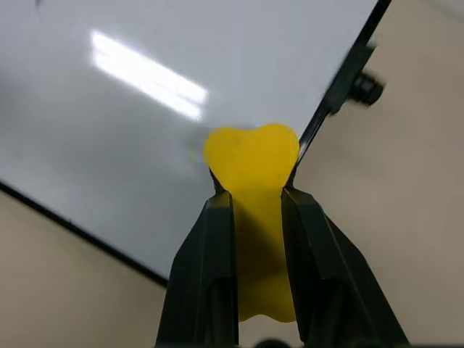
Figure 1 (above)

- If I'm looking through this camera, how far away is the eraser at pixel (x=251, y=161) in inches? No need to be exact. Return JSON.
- {"estimate_in": 4}
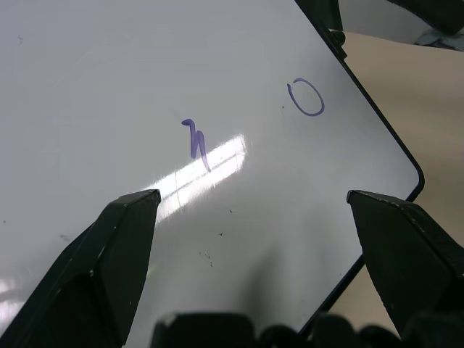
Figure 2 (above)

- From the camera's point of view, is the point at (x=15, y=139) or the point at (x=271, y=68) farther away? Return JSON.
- {"estimate": "point at (x=271, y=68)"}
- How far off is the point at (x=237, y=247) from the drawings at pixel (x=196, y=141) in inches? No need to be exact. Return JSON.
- {"estimate_in": 2}
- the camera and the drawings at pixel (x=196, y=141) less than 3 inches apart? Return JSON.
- {"estimate": false}
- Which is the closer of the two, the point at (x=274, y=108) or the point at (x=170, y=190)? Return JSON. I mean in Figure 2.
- {"estimate": "point at (x=170, y=190)"}
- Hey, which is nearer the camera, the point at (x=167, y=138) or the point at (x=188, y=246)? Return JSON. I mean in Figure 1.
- {"estimate": "point at (x=188, y=246)"}
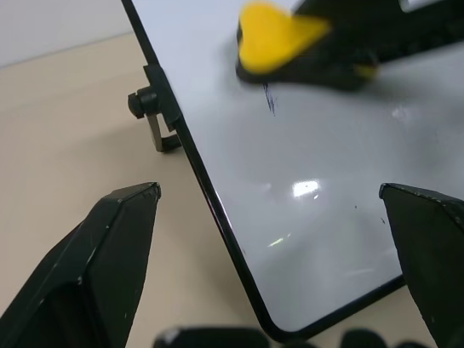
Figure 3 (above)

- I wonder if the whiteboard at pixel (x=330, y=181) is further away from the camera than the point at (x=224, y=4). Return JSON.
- {"estimate": false}
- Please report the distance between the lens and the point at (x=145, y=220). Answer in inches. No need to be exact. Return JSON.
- {"estimate_in": 4}
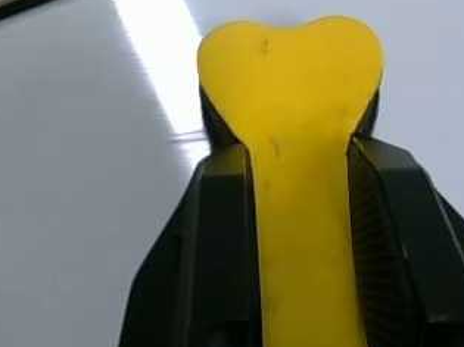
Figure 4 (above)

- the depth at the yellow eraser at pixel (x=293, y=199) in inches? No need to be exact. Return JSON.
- {"estimate_in": 4}
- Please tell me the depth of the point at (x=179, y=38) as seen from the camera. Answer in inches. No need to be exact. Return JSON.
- {"estimate_in": 5}
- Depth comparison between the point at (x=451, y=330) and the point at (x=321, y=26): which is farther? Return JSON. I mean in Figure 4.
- {"estimate": "point at (x=321, y=26)"}
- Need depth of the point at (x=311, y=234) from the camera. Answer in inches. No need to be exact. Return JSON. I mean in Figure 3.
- {"estimate_in": 6}
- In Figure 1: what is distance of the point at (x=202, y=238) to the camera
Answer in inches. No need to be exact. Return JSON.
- {"estimate_in": 3}
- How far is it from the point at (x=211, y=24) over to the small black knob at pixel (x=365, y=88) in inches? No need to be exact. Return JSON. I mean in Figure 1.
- {"estimate_in": 3}
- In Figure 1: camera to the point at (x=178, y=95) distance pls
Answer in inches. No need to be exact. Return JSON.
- {"estimate_in": 5}
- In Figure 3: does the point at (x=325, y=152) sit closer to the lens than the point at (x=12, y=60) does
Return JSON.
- {"estimate": true}
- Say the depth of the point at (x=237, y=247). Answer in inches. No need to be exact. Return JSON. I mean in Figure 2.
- {"estimate_in": 5}
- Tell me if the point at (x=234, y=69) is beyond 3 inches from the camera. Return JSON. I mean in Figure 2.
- {"estimate": true}
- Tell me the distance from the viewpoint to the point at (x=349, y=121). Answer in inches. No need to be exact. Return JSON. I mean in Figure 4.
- {"estimate_in": 4}
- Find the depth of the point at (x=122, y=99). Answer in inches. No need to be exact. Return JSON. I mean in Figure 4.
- {"estimate_in": 5}
